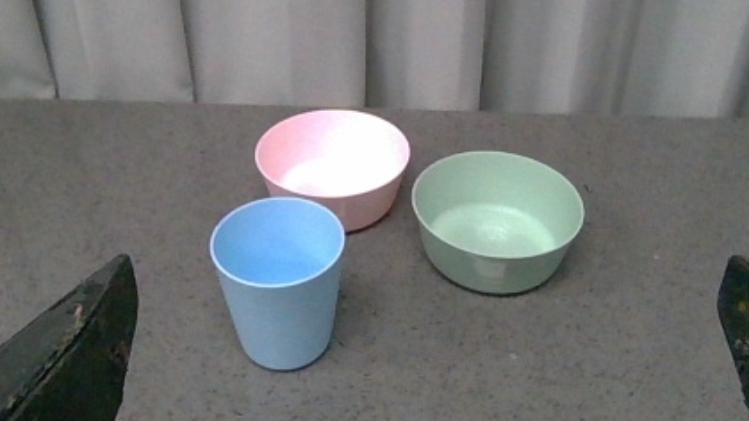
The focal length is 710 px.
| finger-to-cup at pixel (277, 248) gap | 0.362 m |
